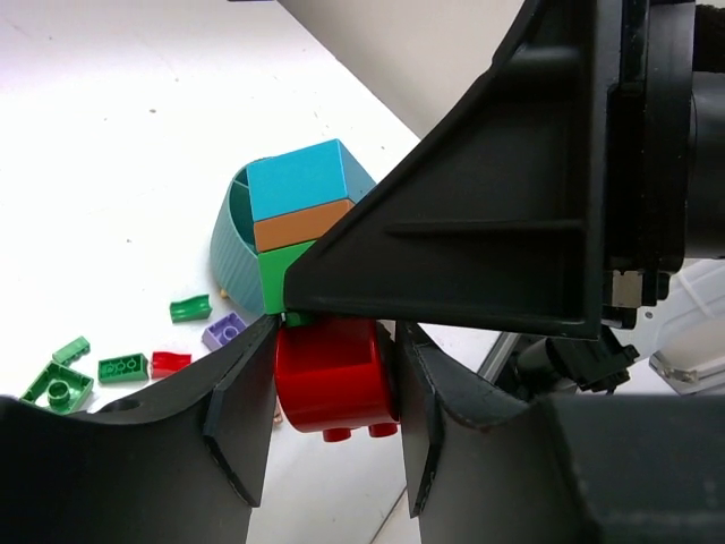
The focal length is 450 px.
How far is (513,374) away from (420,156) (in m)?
0.492

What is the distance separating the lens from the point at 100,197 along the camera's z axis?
420mm

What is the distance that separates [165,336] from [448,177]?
0.334 metres

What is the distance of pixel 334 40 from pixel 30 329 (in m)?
0.739

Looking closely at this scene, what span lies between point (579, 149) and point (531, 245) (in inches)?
0.93

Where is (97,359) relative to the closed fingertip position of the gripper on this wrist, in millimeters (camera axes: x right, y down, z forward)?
(-195, 49, 196)

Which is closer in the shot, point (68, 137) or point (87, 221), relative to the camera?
point (87, 221)

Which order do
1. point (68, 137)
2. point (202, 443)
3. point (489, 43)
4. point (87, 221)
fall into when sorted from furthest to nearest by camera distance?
point (489, 43) → point (68, 137) → point (87, 221) → point (202, 443)

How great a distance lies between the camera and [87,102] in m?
0.473

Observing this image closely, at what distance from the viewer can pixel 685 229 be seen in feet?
0.347

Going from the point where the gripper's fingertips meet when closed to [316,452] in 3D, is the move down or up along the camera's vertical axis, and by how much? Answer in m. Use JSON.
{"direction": "down", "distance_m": 0.138}

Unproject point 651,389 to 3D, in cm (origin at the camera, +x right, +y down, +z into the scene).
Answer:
(46.3, 17.6, 68.4)

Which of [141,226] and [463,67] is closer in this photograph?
[141,226]

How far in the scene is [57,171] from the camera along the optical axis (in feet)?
1.354

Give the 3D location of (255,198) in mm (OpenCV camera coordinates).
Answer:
(-30, -24, 137)

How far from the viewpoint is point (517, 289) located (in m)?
0.106

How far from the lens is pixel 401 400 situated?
0.396 feet

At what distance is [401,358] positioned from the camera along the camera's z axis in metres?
0.118

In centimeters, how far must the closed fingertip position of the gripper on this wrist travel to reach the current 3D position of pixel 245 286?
24.9

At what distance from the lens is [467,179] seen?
11.1 centimetres

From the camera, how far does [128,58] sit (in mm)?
537

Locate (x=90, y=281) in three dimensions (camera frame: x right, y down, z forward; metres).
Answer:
(-0.224, 0.005, 0.374)

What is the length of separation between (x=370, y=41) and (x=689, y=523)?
89.3 centimetres

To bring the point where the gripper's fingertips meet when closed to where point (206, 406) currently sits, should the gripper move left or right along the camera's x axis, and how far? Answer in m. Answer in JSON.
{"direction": "left", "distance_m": 0.020}

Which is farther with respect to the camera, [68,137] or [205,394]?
[68,137]

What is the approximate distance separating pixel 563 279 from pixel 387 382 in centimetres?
5.5

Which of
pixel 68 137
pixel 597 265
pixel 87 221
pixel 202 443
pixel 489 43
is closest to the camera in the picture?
pixel 202 443
